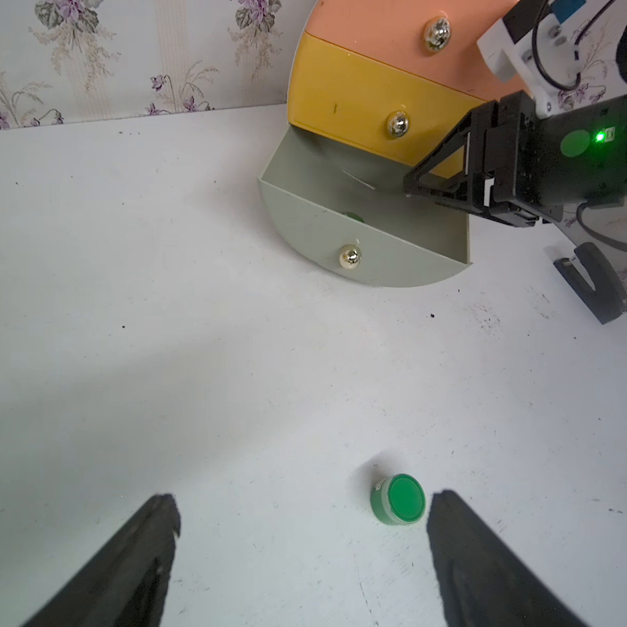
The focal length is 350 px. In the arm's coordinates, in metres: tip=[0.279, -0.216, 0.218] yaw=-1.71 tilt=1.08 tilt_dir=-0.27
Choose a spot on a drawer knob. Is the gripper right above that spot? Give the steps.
Drawer knob: at (439, 29)
Where the gripper would land: (242, 543)
Gap right in the picture ≈ 0.110 m
Gap up in the picture ≈ 0.323 m
Picture right, in the arm's axes = (cos(yaw), sin(yaw)) = (cos(-1.71), sin(-1.71)) = (-0.139, -0.990)
Picture up, in the arm's axes = (-sin(yaw), cos(yaw)) = (0.990, -0.139)
Move = gap right * picture right + gap up * picture up = 0.110 * (-0.139, -0.990) + 0.323 * (0.990, -0.139) = (0.304, -0.154) m
New position = tip + move = (0.279, -0.216) + (0.304, -0.154) = (0.583, -0.370) m
Distance to move = sqrt(0.304^2 + (-0.154)^2) = 0.341 m
Lined up (within 0.02 m)? 0.341 >= 0.02, so no
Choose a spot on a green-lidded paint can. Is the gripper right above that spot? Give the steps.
Green-lidded paint can: at (397, 495)
Where the gripper would land: (242, 543)
Gap right in the picture ≈ 0.114 m
Gap up in the picture ≈ 0.029 m
Picture right, in the arm's axes = (cos(yaw), sin(yaw)) = (cos(-1.71), sin(-1.71)) = (-0.139, -0.990)
Picture up, in the arm's axes = (-sin(yaw), cos(yaw)) = (0.990, -0.139)
Move = gap right * picture right + gap up * picture up = 0.114 * (-0.139, -0.990) + 0.029 * (0.990, -0.139) = (0.013, -0.117) m
New position = tip + move = (0.279, -0.216) + (0.013, -0.117) = (0.292, -0.333) m
Distance to move = sqrt(0.013^2 + (-0.117)^2) = 0.118 m
Lined up (within 0.02 m)? 0.118 >= 0.02, so no
